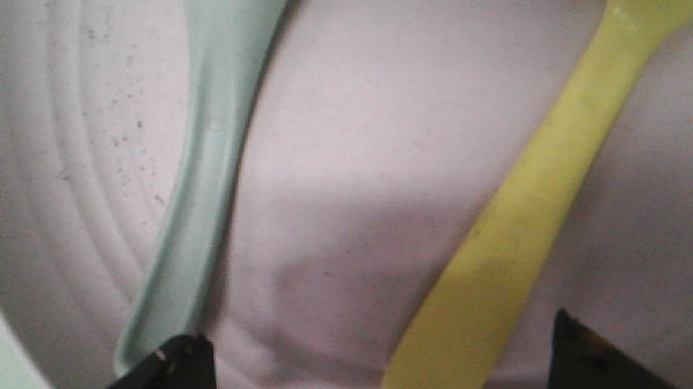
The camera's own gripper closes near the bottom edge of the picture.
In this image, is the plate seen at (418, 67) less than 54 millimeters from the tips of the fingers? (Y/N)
N
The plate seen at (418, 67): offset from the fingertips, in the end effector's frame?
right 9 millimeters, up 57 millimeters, forward 36 millimeters
